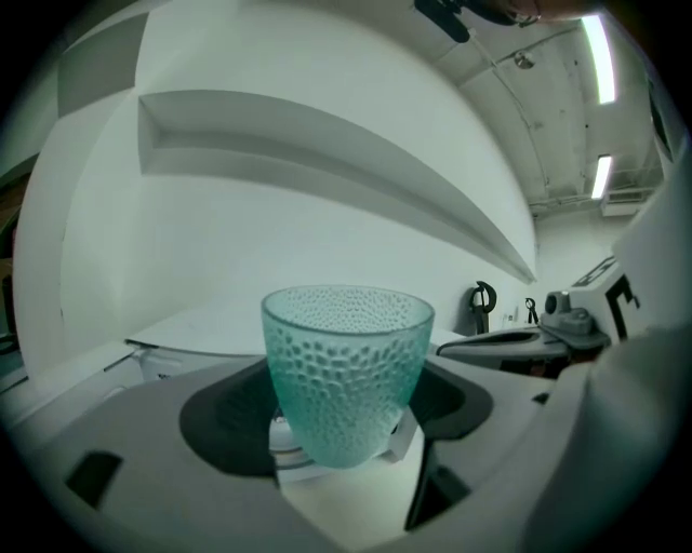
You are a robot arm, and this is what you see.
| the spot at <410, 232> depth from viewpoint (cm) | 62.0 |
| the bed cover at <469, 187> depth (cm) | not in the image |
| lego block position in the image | not found |
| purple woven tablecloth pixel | not found |
